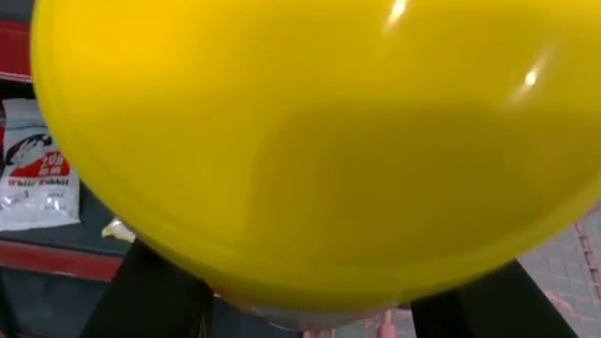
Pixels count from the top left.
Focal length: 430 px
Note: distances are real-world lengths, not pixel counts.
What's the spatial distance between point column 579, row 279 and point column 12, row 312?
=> 108.9 cm.
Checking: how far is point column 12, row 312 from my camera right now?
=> 94.3 cm.
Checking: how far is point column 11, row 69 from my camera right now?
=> 28.7 cm.
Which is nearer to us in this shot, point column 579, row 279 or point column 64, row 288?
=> Point column 579, row 279.
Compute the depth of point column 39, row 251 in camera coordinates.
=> 61.9 cm.
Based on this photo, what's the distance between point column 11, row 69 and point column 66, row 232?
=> 40.6 cm.
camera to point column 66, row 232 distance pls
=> 62.9 cm.
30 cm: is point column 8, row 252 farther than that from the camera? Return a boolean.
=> True
